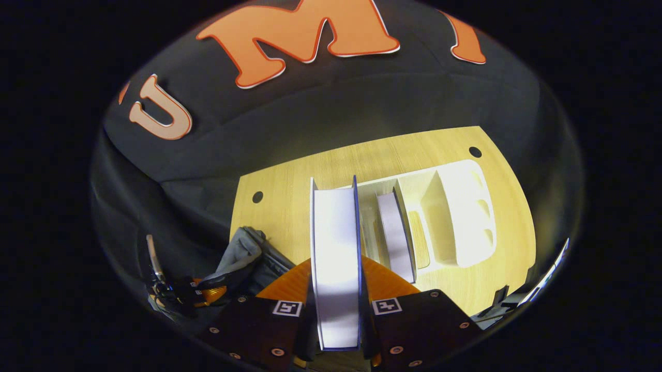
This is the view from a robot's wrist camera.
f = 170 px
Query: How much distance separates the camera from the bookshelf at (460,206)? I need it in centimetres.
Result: around 23.9 cm
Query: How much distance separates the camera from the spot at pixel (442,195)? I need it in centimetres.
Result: around 26.8 cm
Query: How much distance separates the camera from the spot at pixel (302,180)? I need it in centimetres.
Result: around 57.8 cm
